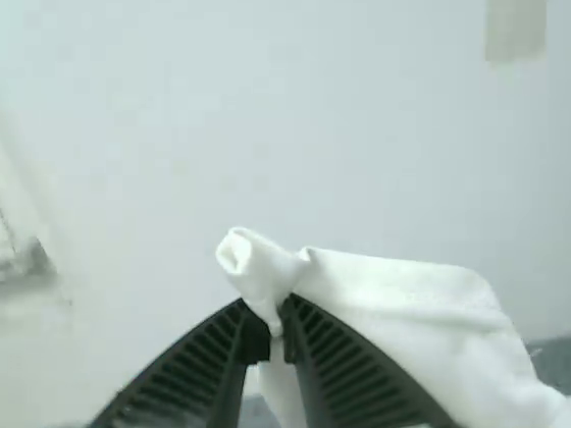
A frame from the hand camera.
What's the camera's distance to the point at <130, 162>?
About 494 millimeters from the camera.
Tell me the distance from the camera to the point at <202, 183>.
Close to 503 millimeters.
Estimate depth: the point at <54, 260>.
538 millimeters.
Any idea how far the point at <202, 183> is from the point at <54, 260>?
My estimate is 198 millimeters.
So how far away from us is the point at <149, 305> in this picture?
The point at <149, 305> sits about 561 millimeters away.
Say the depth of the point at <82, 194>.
That's 508 millimeters.
